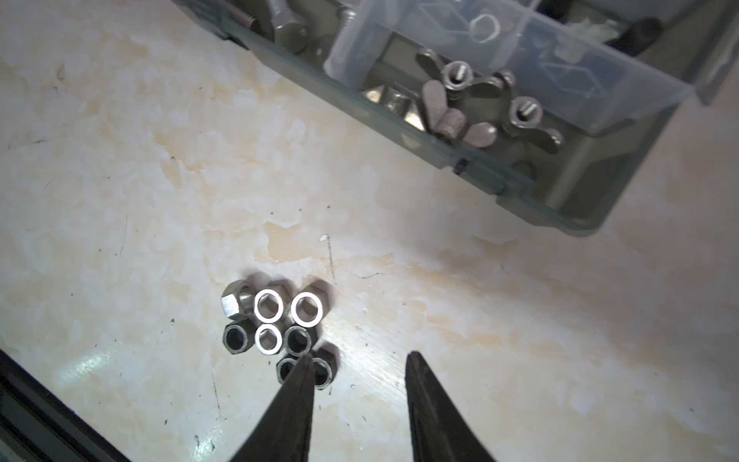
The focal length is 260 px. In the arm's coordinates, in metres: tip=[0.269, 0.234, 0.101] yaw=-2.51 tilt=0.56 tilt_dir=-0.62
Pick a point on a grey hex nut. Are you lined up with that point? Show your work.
Grey hex nut: at (237, 299)
Where the gripper would land: (382, 304)
Gap right in the image ≈ -0.097 m
Gap up in the image ≈ 0.005 m
Image right, in the arm's axes = (cos(yaw), sin(yaw)) = (cos(-2.51), sin(-2.51)) = (-0.807, -0.590)
Image up, in the arm's axes = (-sin(yaw), cos(yaw)) = (0.590, -0.807)
Move = gap right × image right + gap up × image up = -0.097 × (-0.807, -0.590) + 0.005 × (0.590, -0.807) = (0.081, 0.053) m
Goal = tip + move = (0.269, 0.234) + (0.081, 0.053) = (0.350, 0.287) m
Distance to move = √(0.081² + 0.053²) = 0.097 m
Lined up (within 0.02 m)? 0.097 ≥ 0.02, so no
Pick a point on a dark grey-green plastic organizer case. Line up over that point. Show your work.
Dark grey-green plastic organizer case: at (609, 111)
Where the gripper would land: (382, 304)
Gap right in the image ≈ 0.124 m
Gap up in the image ≈ 0.105 m
Image right, in the arm's axes = (cos(yaw), sin(yaw)) = (cos(-2.51), sin(-2.51)) = (-0.807, -0.590)
Image up, in the arm's axes = (-sin(yaw), cos(yaw)) = (0.590, -0.807)
Move = gap right × image right + gap up × image up = 0.124 × (-0.807, -0.590) + 0.105 × (0.590, -0.807) = (-0.038, -0.158) m
Goal = tip + move = (0.269, 0.234) + (-0.038, -0.158) = (0.231, 0.076) m
Distance to move = √((-0.038)² + (-0.158)²) = 0.163 m
Lined up already (within 0.02 m)? 0.163 ≥ 0.02, so no
